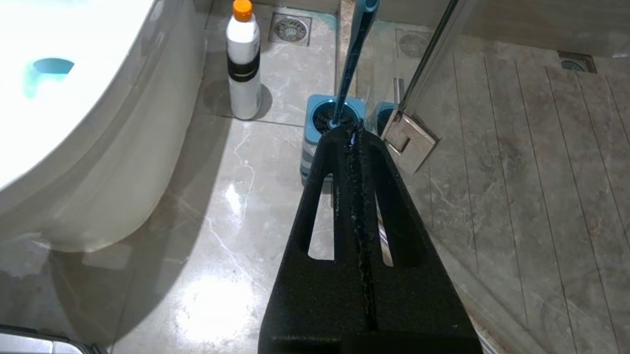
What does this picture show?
It shows a bathroom floor seen from above, with a black gripper reaching toward a blue-handled brush beside a toilet and a glass panel.

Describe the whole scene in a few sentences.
A black gripper points down over a shiny, light grey tiled bathroom floor, holding or touching the blue handle of a brush that stands in a holder. A white toilet is on the left, with a white bottle with an orange cap standing near it. On the right, a glass panel separates off an area with grooved floor tiles.

Looking at this photo, what's the depth of the point at (225,231)?
0.759 m

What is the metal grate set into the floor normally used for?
It lets water drain away from the floor.

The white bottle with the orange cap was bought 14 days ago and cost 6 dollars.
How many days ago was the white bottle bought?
14 days ago

What's the difference between how far the floor drain seen at (289,29) is and how far the point at (100,193) is from the camera?
0.432 m

